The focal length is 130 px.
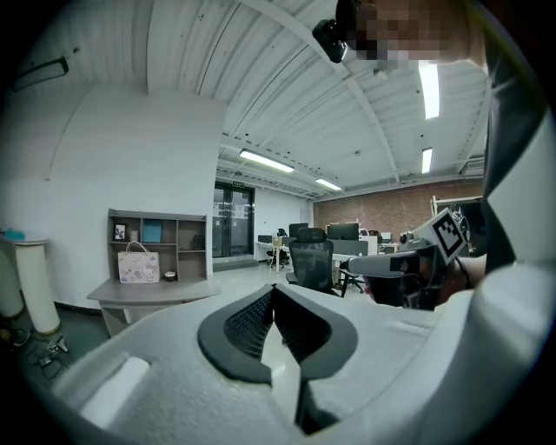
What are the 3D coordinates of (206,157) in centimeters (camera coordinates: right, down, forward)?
(-77.7, -66.3, 125.8)

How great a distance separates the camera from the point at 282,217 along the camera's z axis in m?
5.059

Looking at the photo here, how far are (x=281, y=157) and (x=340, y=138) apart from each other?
51.76 inches

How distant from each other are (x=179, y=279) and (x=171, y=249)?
290mm

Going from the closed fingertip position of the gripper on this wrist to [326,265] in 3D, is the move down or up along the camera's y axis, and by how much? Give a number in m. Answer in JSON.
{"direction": "down", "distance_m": 0.476}

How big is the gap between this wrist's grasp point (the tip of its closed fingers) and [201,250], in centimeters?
124.3

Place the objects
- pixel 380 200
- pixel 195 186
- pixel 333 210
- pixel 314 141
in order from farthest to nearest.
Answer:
1. pixel 333 210
2. pixel 380 200
3. pixel 314 141
4. pixel 195 186

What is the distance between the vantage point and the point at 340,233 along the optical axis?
7.263ft

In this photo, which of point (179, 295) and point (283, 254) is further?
point (283, 254)

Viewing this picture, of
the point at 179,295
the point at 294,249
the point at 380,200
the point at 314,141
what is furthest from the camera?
the point at 380,200

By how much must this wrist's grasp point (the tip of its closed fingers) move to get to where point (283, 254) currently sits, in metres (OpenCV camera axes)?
(0.180, 1.092, 4.009)

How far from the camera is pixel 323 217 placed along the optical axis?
17.845 feet

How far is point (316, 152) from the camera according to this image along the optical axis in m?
2.670

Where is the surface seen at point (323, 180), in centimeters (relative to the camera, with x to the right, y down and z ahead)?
(131.0, -109.4, 357.1)

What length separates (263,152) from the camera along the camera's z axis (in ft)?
8.436

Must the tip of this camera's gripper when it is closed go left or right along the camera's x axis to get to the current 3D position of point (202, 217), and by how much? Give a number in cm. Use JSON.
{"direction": "left", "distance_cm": 73.8}

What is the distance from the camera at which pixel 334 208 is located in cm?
513.4

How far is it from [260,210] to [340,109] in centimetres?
364.8

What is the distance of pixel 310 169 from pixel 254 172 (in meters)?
1.528

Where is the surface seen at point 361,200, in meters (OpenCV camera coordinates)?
(3.091, -0.669, 4.342)

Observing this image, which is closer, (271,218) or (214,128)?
(214,128)

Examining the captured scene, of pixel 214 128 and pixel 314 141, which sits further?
pixel 314 141

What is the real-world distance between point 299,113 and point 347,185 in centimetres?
376.2

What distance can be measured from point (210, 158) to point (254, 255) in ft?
11.639

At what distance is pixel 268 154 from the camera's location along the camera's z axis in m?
2.637

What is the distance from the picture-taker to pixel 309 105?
4.851 ft

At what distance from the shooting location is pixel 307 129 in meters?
1.970
